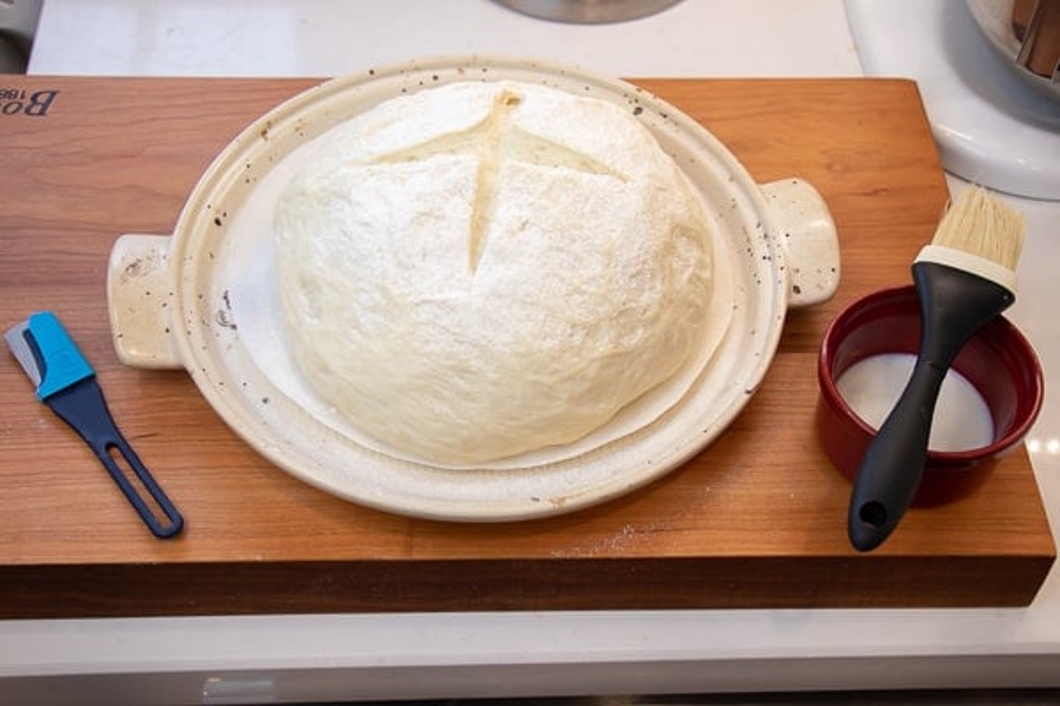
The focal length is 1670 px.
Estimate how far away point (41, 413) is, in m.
0.820
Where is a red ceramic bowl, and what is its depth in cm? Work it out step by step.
Position in the image: (976, 362)
Opposite edges: (818, 360), (1036, 417)
Size in the image = √((1036 − 818)² + (417 − 360)²) = 225 px
Actual size ≈ 10.7 cm
Distance from the camera = focal length × actual size / size in the image = 1670 × 10.7 / 225 = 79.4 cm
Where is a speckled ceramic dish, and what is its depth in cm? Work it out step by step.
Position in the image: (278, 417)
Opposite edges: (113, 311), (834, 290)
Size in the image = √((834 − 113)² + (311 − 290)²) = 721 px
Actual size ≈ 35.8 cm
Distance from the camera = focal length × actual size / size in the image = 1670 × 35.8 / 721 = 82.9 cm
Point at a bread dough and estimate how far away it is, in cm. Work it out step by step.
Position in the image: (490, 269)
Opposite edges: (281, 286), (709, 251)
Size in the image = √((709 − 281)² + (286 − 251)²) = 429 px
Actual size ≈ 20.1 cm
Distance from the camera = focal length × actual size / size in the image = 1670 × 20.1 / 429 = 78.2 cm
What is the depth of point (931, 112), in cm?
98.3
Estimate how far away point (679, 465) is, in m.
0.780
